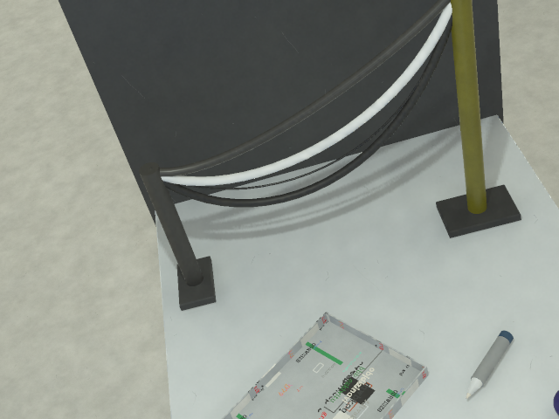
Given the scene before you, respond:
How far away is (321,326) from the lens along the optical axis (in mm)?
1235

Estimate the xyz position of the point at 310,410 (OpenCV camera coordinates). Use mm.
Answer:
(42, 270, 1133)

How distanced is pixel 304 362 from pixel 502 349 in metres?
0.272

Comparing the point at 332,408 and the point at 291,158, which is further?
the point at 291,158

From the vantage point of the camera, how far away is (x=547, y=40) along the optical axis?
317.8 centimetres

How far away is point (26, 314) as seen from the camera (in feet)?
8.817

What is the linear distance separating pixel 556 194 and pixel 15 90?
2.406 meters

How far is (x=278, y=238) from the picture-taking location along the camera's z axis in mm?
1399

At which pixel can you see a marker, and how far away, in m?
(489, 361), 1.110 m

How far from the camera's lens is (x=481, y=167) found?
4.142 ft

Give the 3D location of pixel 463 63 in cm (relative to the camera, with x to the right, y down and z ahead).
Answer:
(24.8, -19.7, 113.8)

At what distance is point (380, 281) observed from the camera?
1.280 m

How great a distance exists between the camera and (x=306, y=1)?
131.2cm

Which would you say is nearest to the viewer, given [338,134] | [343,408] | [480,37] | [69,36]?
[343,408]

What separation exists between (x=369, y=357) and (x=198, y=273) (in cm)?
31.2

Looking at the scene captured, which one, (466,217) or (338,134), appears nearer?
(338,134)

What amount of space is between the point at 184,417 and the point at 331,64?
61.2 cm

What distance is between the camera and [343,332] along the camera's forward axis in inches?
48.01
